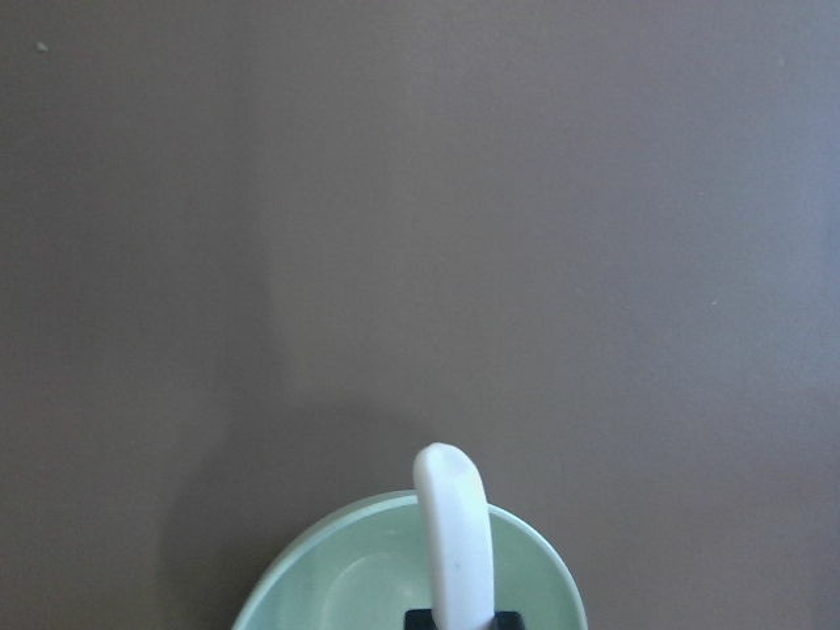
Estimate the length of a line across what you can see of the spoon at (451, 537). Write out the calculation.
Actual size ≈ 1.5 cm
Endpoints: (429, 541), (491, 532)
Size in pixels = √((491 − 429)² + (541 − 532)²) = 63 px
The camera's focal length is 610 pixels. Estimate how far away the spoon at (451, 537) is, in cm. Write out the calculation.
Distance from the camera = focal length × actual size ÷ size in pixels = 610 × 1.5 ÷ 63 = 14.5 cm
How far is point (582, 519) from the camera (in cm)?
28.6
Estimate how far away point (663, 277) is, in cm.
29.6
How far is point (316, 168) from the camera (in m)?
0.252
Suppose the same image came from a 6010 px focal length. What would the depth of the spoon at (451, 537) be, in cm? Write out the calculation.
Distance from the camera = focal length × actual size ÷ size in pixels = 6010 × 1.5 ÷ 63 = 143.1 cm
